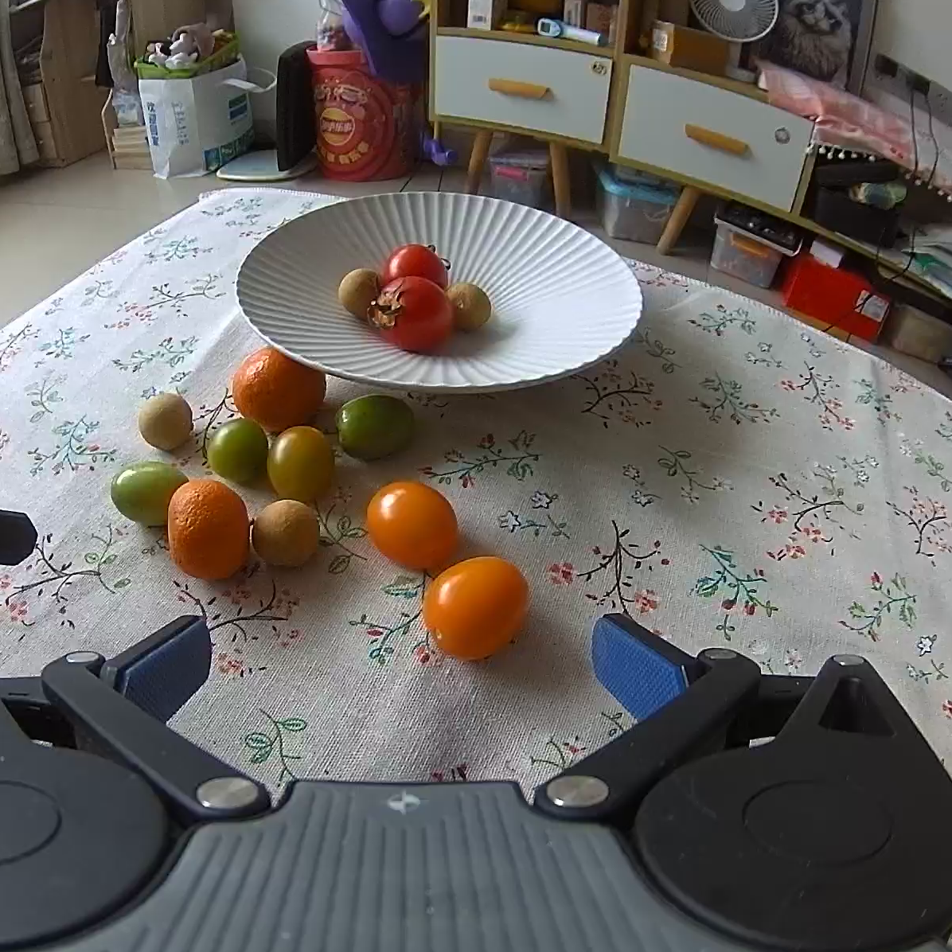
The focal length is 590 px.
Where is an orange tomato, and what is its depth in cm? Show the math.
Pixel: (474, 607)
Edge pixels: (431, 631), (526, 582)
Apparent size = √((526 − 431)² + (631 − 582)²) = 107 px
Real size ≈ 3.4 cm
Distance from the camera = focal length × real size ÷ apparent size = 590 × 3.4 ÷ 107 = 18.7 cm
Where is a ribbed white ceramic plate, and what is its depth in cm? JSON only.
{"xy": [563, 294], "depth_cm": 30.3}
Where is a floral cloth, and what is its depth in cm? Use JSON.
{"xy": [744, 481], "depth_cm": 24.8}
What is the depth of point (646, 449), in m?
0.262
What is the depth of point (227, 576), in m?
0.208
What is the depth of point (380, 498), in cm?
21.6
